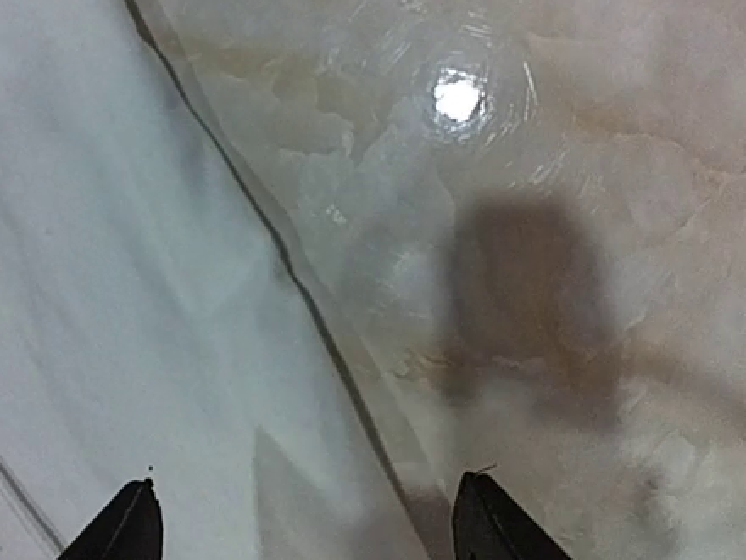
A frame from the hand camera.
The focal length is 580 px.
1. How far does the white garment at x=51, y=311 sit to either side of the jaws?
About 82 mm to the left, I think.
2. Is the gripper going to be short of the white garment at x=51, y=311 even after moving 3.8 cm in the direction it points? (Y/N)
Y
